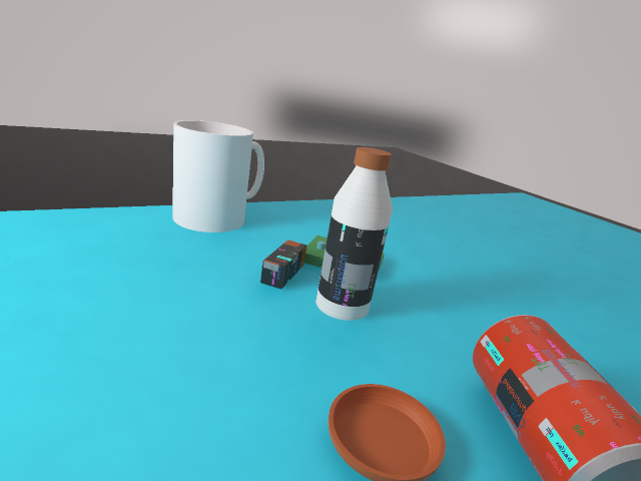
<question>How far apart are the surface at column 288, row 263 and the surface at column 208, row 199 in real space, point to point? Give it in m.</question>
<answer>0.15 m</answer>
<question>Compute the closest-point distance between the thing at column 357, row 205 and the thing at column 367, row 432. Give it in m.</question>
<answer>0.10 m</answer>
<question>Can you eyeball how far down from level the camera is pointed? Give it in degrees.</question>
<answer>22°</answer>
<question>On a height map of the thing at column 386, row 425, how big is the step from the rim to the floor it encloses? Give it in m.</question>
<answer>0.01 m</answer>
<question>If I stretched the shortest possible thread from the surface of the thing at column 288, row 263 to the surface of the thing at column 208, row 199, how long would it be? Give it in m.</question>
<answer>0.10 m</answer>
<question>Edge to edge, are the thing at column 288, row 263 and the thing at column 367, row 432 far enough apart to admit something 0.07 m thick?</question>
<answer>yes</answer>
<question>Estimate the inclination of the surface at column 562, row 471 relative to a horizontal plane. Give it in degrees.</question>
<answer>83°</answer>
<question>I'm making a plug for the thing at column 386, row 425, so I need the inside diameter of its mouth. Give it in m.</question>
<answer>0.07 m</answer>
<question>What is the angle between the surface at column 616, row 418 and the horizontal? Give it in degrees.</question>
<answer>11°</answer>
